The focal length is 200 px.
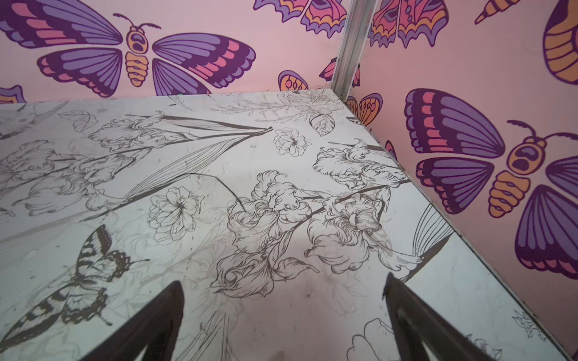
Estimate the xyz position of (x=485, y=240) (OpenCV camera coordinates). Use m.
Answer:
(0.252, 0.074, 0.253)

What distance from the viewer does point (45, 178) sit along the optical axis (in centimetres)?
22.7

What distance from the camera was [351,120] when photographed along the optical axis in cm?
36.3

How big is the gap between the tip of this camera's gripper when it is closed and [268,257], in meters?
0.10

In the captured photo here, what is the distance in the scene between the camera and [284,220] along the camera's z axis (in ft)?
0.71

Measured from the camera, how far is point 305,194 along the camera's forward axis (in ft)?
0.80

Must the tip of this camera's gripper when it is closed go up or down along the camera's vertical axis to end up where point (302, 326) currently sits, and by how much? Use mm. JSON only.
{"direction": "down", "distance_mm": 58}

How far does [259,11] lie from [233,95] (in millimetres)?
141

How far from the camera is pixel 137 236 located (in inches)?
7.58

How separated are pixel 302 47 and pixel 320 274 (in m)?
0.40

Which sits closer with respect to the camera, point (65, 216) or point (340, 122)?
point (65, 216)

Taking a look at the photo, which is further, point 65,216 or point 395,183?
point 395,183

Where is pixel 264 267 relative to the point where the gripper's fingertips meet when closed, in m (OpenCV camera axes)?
(-0.018, 0.026, 0.089)

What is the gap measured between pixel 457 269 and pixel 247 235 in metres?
0.21

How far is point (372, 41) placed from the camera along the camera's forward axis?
390 mm

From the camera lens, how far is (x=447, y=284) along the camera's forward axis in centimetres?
18.8

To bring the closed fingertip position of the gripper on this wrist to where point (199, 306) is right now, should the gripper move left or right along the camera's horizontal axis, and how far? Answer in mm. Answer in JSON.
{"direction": "left", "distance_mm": 67}

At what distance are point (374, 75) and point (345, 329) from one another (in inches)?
15.85

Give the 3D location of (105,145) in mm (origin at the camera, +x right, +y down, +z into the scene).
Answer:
(-236, -38, 268)

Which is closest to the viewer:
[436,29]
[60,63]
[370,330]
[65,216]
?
[370,330]

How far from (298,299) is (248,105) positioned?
0.30 meters

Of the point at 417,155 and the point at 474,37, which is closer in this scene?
the point at 474,37

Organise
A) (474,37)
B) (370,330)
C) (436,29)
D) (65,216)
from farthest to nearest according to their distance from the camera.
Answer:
(436,29) > (474,37) > (65,216) > (370,330)

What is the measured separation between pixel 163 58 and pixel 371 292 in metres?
0.45

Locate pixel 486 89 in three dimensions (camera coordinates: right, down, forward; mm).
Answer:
(233, -93, 233)

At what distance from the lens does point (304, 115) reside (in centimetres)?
36.2

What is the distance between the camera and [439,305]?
0.576ft
